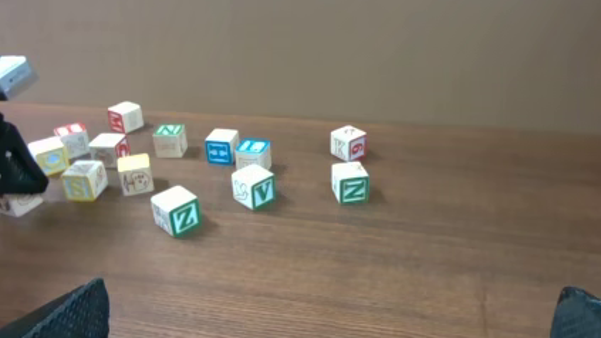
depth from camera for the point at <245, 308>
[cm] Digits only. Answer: 34.8
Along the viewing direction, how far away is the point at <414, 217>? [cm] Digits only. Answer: 43.8
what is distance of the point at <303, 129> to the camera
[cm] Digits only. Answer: 61.3
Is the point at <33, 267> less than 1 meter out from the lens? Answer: Yes
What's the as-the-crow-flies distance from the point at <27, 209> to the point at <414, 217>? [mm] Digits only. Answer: 373
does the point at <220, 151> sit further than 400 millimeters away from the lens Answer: Yes
